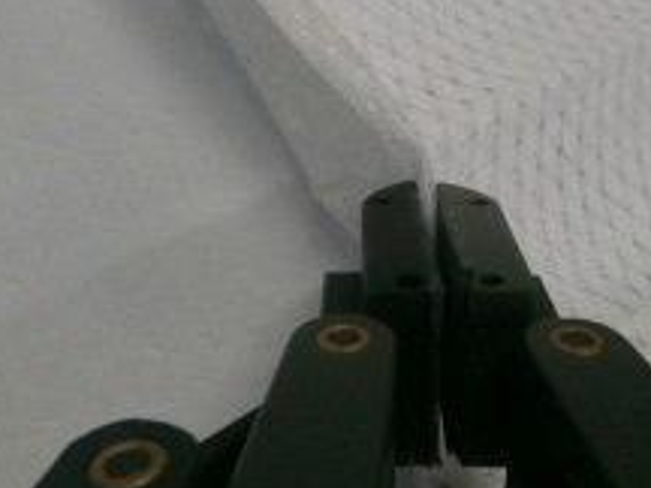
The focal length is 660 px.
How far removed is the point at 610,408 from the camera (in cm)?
6.3

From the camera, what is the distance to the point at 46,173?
10.9 centimetres

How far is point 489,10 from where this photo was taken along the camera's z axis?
14.7 cm

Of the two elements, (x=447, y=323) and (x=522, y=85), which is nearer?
(x=447, y=323)

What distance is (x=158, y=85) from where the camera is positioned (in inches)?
4.73

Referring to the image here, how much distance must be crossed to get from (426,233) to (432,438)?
2.9 centimetres

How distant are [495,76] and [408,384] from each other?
0.267ft

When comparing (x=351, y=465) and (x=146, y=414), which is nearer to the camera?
(x=351, y=465)

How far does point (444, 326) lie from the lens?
0.087m

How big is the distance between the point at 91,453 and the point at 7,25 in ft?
0.278

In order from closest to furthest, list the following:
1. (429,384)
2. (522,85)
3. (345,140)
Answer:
(429,384), (345,140), (522,85)

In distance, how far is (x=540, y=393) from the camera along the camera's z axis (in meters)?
0.070

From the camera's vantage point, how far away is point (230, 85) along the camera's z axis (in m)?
0.115

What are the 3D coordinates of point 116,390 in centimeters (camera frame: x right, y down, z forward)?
(-3.1, 2.2, 10.0)

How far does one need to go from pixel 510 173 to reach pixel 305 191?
0.049 m

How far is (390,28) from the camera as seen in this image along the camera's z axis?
13.7cm

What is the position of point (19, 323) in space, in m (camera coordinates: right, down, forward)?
(-0.045, 0.012, 0.100)

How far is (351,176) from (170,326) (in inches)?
1.48

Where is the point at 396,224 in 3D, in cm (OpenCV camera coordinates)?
(1.1, -0.3, 9.6)

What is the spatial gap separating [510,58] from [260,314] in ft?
0.266

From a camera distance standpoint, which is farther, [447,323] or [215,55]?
[215,55]

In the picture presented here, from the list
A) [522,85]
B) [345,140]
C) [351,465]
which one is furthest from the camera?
[522,85]

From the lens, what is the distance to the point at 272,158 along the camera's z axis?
11.0 cm
